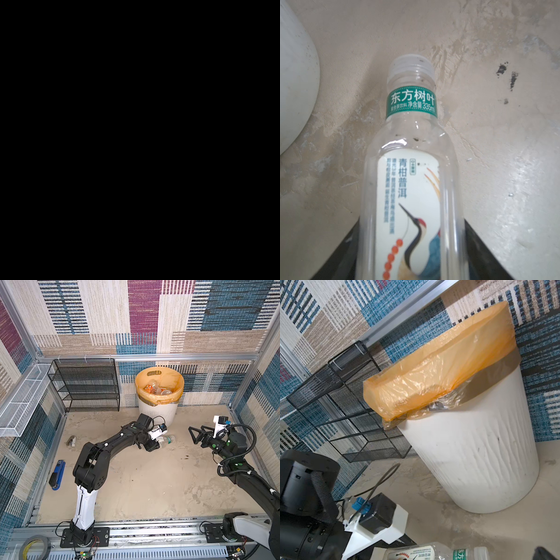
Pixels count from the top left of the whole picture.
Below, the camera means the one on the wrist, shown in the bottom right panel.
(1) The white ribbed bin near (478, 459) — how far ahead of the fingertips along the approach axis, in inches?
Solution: 7.9 inches
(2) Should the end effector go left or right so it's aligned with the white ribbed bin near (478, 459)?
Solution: right
